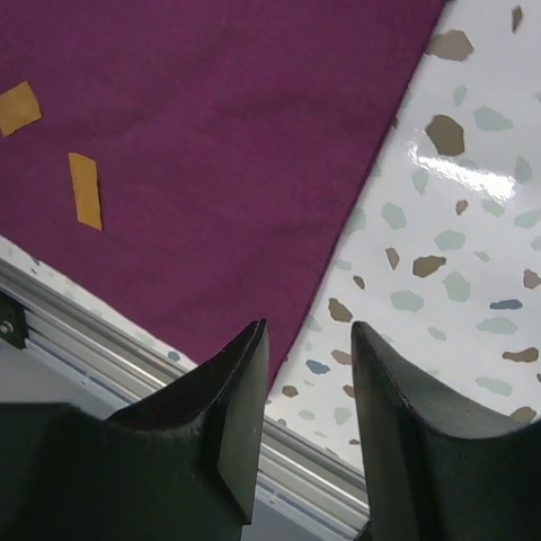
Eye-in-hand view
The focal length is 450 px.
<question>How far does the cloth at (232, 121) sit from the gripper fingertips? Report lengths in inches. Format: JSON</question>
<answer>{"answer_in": 5.9}</answer>
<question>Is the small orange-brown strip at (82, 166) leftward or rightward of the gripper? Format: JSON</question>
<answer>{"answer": "left"}</answer>
